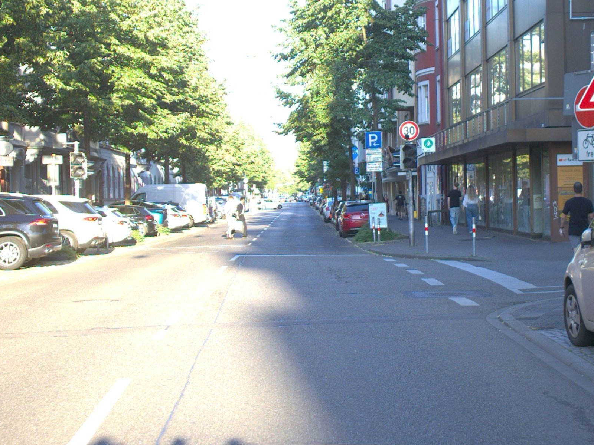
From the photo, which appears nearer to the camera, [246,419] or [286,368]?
[246,419]

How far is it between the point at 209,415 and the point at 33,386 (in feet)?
6.69

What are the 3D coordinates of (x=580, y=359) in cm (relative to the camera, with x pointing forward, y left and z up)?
(1158, -258, -124)

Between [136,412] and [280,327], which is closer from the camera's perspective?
[136,412]

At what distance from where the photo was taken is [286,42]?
4593 centimetres

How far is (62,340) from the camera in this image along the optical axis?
13462 mm

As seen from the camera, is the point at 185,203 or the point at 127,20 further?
the point at 185,203

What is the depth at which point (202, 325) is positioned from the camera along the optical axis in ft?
48.5

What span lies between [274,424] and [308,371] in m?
2.63

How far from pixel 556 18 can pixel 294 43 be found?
1255cm

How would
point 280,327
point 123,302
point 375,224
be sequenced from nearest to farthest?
point 280,327 < point 123,302 < point 375,224

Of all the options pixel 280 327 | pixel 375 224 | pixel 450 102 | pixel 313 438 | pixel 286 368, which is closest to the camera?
pixel 313 438

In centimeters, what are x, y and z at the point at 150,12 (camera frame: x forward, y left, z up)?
(4805, 552, 788)

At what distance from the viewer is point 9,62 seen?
107ft

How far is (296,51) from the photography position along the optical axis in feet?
155

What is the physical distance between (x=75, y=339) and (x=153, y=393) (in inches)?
157

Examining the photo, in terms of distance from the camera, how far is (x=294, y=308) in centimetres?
1689

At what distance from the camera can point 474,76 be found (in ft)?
173

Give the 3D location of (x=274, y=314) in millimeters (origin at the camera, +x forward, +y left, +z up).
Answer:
(16182, 286, -1167)

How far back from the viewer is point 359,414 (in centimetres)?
885

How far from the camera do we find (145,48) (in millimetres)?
48516

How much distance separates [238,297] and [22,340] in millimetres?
5659

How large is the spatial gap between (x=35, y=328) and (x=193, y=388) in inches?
213
